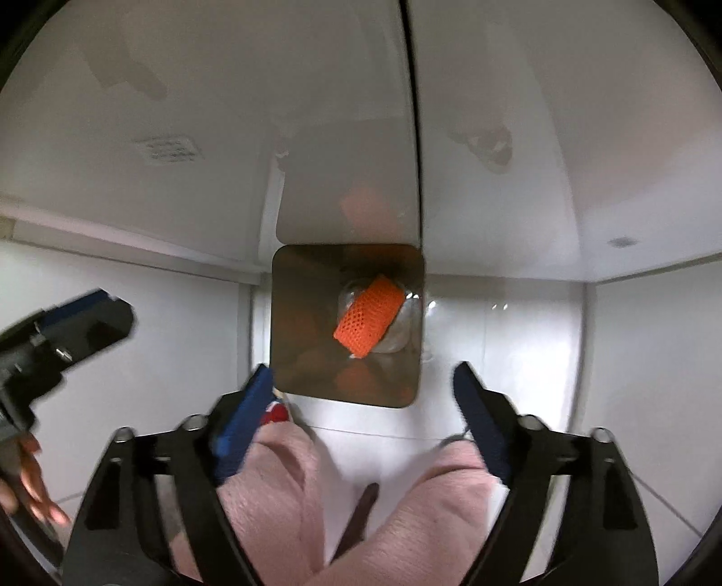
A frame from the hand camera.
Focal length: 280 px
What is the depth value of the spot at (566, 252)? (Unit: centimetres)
29.0 centimetres
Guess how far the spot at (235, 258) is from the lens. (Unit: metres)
0.487 metres
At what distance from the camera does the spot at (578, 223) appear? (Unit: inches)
7.2 inches
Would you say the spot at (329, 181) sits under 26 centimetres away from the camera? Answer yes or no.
Yes
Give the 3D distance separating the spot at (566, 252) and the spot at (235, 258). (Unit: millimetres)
547 millimetres
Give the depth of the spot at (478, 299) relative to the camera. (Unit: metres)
0.624 metres
